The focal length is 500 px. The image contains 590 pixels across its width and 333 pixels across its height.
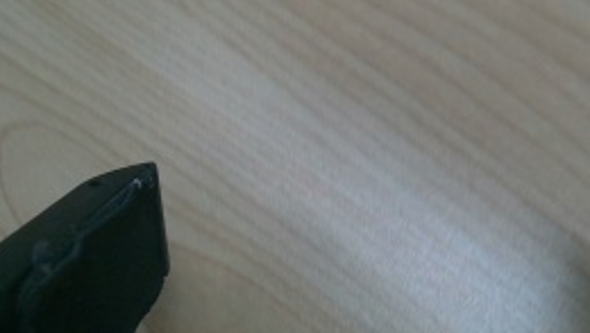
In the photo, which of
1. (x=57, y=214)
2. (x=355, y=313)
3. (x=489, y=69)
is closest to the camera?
(x=57, y=214)

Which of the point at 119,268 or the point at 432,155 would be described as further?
the point at 432,155

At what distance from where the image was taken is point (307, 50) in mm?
139

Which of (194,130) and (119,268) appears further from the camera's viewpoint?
(194,130)

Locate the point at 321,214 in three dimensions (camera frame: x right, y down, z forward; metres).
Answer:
(0.007, 0.011, 0.118)

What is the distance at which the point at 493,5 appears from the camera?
138 millimetres

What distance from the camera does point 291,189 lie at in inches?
4.81

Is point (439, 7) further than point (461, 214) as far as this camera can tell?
Yes

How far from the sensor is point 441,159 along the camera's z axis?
120mm

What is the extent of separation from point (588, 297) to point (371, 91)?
0.237ft

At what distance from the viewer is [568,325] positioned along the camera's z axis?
10.0 cm

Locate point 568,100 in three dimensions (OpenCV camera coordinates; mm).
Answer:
(72, -17, 121)

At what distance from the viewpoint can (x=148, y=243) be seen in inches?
3.32

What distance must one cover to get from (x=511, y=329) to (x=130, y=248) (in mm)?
78

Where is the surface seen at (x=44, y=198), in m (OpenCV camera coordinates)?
(-0.061, 0.008, 0.131)

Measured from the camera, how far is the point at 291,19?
14.5 centimetres

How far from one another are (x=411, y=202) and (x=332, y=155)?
0.023 metres

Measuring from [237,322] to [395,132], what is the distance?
2.32 inches

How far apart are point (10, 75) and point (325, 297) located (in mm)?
109

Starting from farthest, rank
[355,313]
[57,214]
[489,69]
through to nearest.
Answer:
[489,69]
[355,313]
[57,214]

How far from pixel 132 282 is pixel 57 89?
86mm

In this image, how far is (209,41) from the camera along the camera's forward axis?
145mm

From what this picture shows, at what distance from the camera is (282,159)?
126 mm
